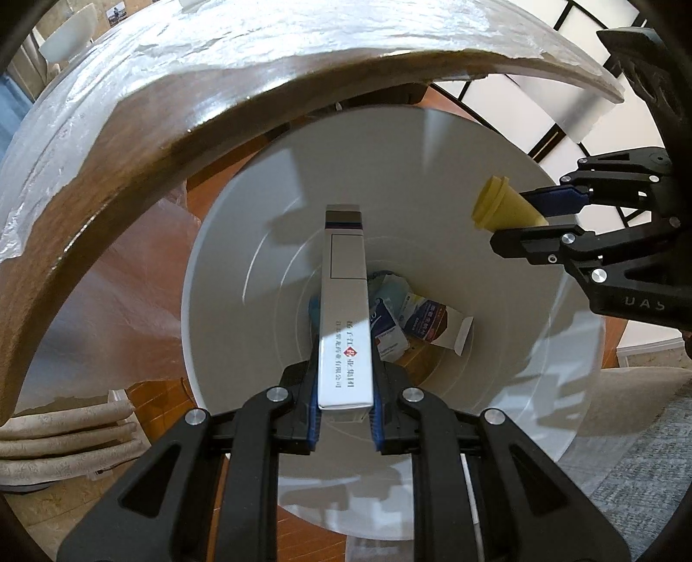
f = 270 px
how far away is the surface at x=457, y=85 from the surface at x=510, y=223
Answer in a sentence.
The surface at x=510, y=223 and the surface at x=457, y=85 are 1.496 meters apart.
From the surface at x=480, y=158, how far is the surface at x=339, y=311? Answer in a sentence.
Measured in 3D, the distance from the surface at x=480, y=158 to the surface at x=339, y=311 is 0.153 meters.
Tell me the distance from the viewpoint to the surface at x=480, y=158. Answer in a sentence.
The estimated depth of the surface at x=480, y=158 from the camera is 0.155 meters.
Tell me the distance from the viewpoint to the surface at x=339, y=311. Answer in a sentence.
The image puts the surface at x=339, y=311 at a depth of 0.083 meters.
Order the surface at x=510, y=223 and the surface at x=437, y=388 by distance to the camera: which is closest? Answer in a sentence.
Of the surface at x=510, y=223 and the surface at x=437, y=388, the lower depth value goes to the surface at x=510, y=223.
